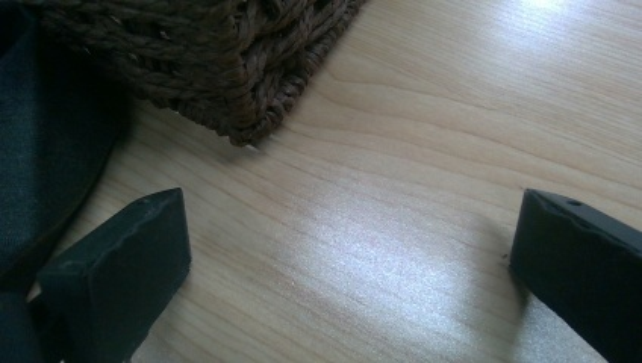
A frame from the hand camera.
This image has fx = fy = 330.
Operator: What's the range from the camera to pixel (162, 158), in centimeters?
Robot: 11.4 cm.
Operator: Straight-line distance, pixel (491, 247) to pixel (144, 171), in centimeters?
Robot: 11.5 cm.
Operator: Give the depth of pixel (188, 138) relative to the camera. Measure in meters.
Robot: 0.117 m.
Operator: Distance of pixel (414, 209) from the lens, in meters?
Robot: 0.105 m.
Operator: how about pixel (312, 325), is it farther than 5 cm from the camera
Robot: Yes.
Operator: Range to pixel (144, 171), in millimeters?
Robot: 111 mm.
